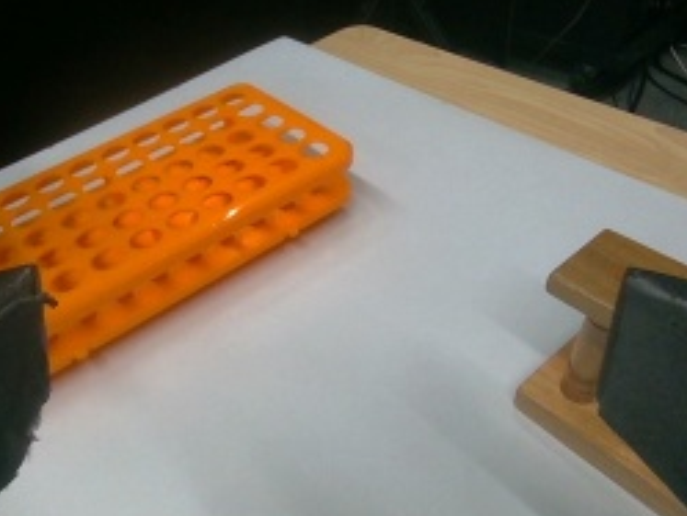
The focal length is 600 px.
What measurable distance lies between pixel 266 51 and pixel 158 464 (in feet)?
1.369

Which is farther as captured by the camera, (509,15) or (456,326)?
(509,15)

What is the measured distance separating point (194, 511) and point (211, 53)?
1.216 meters

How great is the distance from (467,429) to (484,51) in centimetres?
143.1

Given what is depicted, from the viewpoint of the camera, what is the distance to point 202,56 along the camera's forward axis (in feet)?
4.211

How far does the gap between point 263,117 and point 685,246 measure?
0.252 meters

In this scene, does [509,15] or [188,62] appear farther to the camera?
[509,15]

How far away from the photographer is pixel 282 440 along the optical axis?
0.271 metres

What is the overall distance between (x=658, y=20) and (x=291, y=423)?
176.3cm

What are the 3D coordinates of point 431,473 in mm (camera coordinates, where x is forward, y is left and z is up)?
(259, -36, -90)

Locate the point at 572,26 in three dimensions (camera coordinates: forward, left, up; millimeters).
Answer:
(1471, -522, 538)

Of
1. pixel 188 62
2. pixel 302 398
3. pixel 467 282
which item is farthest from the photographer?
pixel 188 62

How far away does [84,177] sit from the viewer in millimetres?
347

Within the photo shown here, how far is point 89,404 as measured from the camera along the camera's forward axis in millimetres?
288

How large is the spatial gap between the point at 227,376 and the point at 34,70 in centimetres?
90.9

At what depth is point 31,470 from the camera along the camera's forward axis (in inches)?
10.31

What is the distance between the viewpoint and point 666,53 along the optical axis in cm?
177.7

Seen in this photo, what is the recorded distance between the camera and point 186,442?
27.1 centimetres

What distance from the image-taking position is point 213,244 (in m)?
0.315

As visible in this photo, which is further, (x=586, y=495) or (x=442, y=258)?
(x=442, y=258)

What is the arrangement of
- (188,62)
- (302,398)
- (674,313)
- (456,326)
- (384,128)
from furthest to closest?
(188,62), (384,128), (456,326), (302,398), (674,313)

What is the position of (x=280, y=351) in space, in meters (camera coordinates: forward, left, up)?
(0.308, 0.034, -0.048)

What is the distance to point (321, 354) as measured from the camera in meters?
0.306
